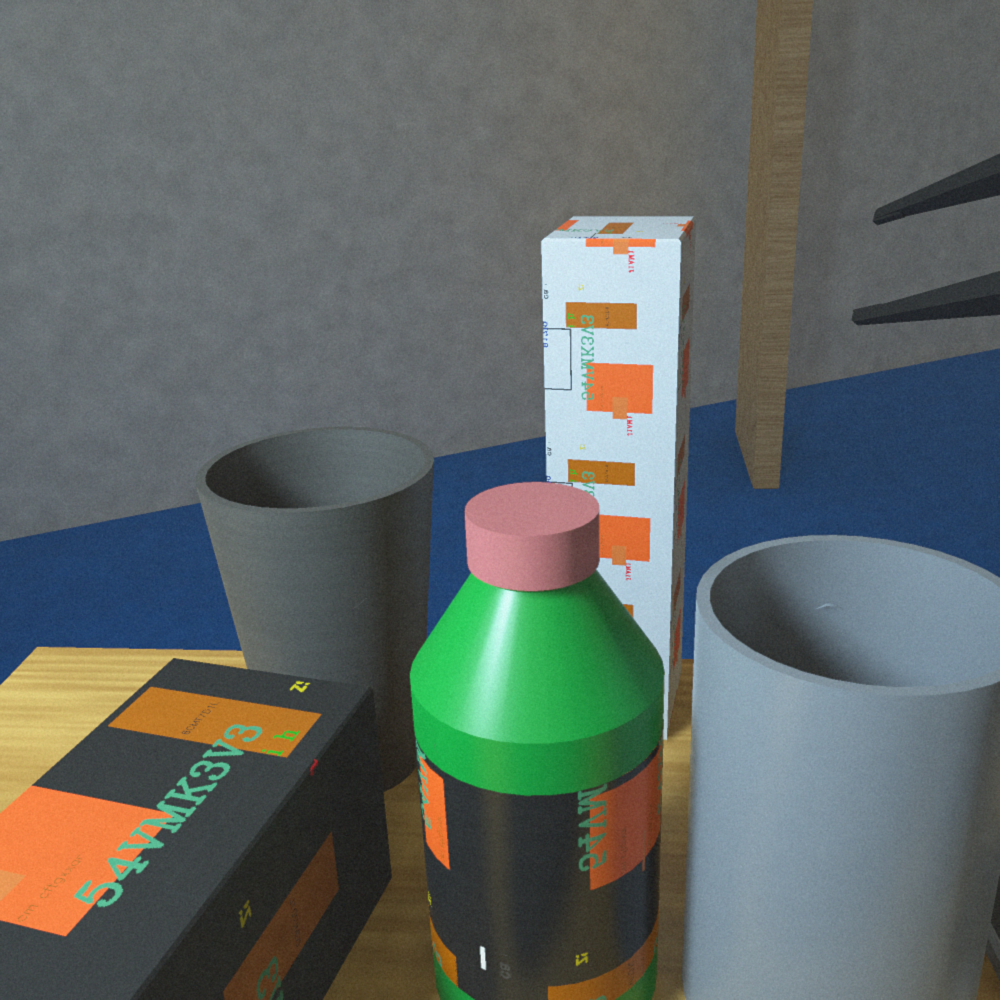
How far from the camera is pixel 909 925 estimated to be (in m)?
0.225

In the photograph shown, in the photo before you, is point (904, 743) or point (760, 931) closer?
point (904, 743)

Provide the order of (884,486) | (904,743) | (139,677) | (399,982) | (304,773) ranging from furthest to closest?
(884,486), (139,677), (399,982), (304,773), (904,743)

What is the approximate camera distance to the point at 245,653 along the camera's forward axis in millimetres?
344

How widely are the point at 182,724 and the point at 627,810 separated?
0.395ft

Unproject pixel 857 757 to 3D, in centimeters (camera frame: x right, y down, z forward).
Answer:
(7.0, 5.1, 20.9)

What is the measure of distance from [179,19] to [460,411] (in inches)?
48.46

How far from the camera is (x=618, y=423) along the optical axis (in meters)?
0.338

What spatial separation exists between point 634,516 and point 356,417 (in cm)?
264.8

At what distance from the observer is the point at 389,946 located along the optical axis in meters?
0.297

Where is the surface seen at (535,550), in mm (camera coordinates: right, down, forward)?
(7, 11, 224)

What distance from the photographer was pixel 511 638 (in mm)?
229

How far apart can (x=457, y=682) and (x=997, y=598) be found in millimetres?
124

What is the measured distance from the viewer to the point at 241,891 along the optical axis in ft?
0.768

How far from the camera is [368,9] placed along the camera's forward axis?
2.595 metres

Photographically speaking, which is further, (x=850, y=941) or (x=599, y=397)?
(x=599, y=397)

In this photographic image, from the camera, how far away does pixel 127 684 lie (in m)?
0.429
